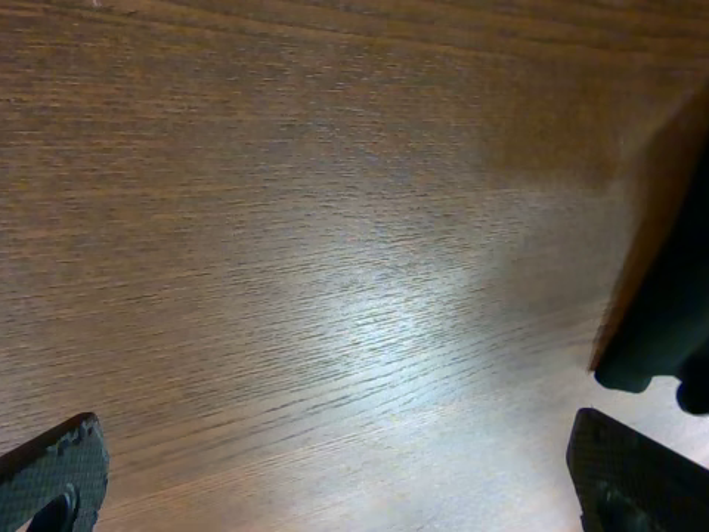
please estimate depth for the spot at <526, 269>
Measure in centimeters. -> Approx. 24.2 centimeters
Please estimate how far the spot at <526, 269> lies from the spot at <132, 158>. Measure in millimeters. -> Approx. 187 millimeters
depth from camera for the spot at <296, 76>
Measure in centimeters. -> Approx. 14.5 centimeters
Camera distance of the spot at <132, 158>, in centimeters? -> Approx. 13.4 centimeters
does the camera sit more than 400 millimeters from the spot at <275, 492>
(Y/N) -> N
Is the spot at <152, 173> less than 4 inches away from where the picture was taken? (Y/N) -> N
